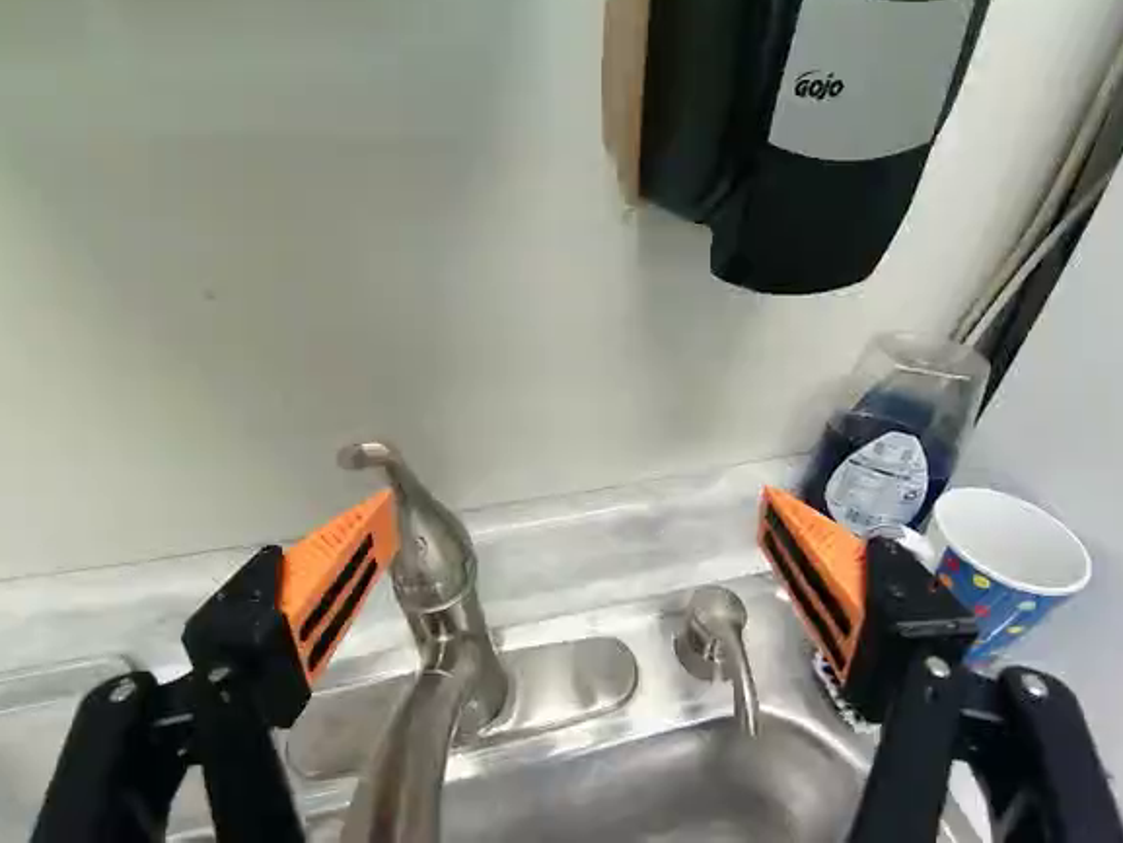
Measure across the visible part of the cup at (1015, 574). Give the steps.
True size ≈ 9.2 cm
Edge pixels: (987, 488), (1033, 625)
Apparent size = √((1033 − 987)² + (625 − 488)²) = 145 px
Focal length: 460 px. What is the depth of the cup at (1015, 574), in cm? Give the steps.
Depth = focal length × true size / apparent size = 460 × 9.2 / 145 = 29.2 cm
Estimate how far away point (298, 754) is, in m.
0.33
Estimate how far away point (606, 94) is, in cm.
24.3
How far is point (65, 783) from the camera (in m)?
0.08
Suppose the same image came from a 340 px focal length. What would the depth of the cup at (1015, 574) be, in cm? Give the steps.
Depth = focal length × true size / apparent size = 340 × 9.2 / 145 = 21.6 cm
